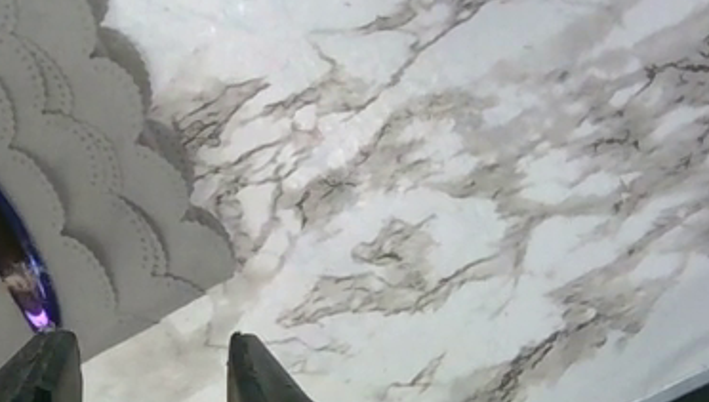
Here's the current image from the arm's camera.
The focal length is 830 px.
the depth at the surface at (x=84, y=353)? 12.5 in.
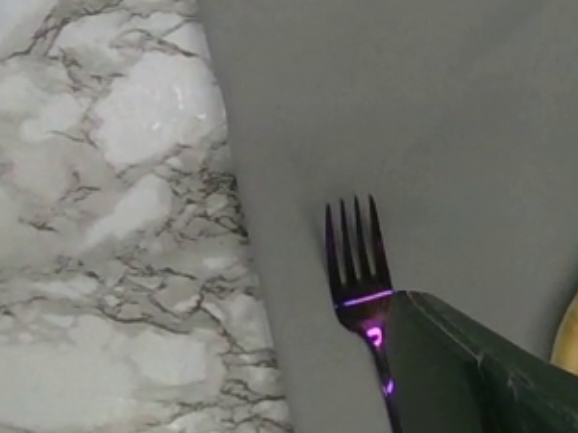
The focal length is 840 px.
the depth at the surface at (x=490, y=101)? 12.8 in.
